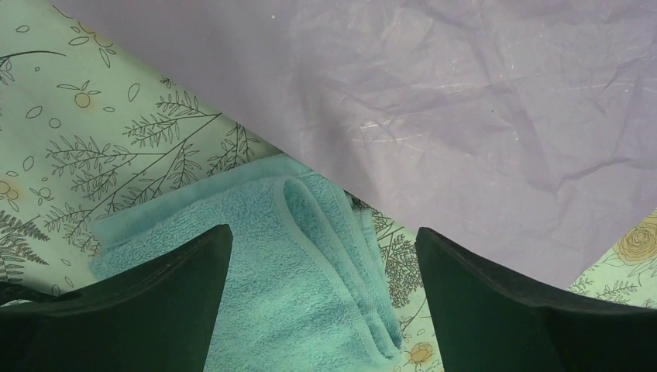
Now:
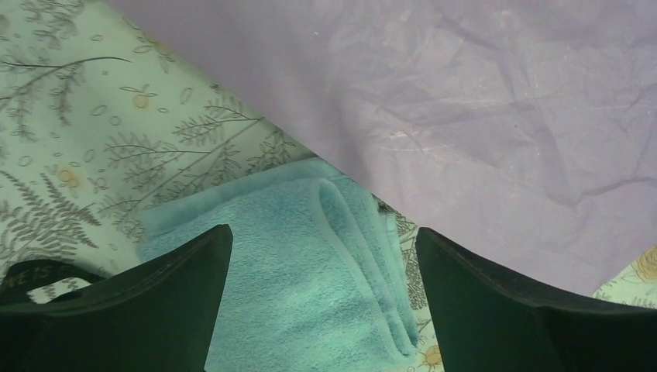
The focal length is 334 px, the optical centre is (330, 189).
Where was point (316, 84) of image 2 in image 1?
[277, 74]
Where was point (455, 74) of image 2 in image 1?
[426, 57]
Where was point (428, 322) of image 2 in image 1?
[412, 319]
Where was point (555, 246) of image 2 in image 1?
[537, 234]
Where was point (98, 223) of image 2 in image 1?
[47, 237]
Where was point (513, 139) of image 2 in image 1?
[490, 124]
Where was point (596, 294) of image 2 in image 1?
[579, 280]
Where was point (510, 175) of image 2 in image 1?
[489, 163]
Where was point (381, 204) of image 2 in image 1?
[355, 201]
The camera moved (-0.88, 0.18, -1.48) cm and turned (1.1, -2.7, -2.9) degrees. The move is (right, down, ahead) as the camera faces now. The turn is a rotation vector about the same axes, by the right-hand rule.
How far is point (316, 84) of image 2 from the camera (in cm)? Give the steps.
Match in image 1: (277, 74)
Lens distortion: small
Corrected for the turn = (277, 74) rotated by (-1.1, 2.7, 2.9) degrees = (299, 80)
Shift in x = 299 - 316 = -17 px
Pixels from centre = 299 - 330 = -31 px
Depth = (focal length · move right - pixels from centre · move ahead) / shift = (334 · (-0.88) - (-31) · (-1.48)) / (-17) = (-293.92 - 45.88) / (-17) = -339.8 / (-17) = 20.0 cm
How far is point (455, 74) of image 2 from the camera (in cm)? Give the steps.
Match in image 1: (426, 57)
Lens distortion: small
Corrected for the turn = (426, 57) rotated by (-1.1, 2.7, 2.9) degrees = (449, 68)
Shift in x = 449 - 455 = -6 px, too small to triangulate
Estimated depth ≈ 19.3 cm
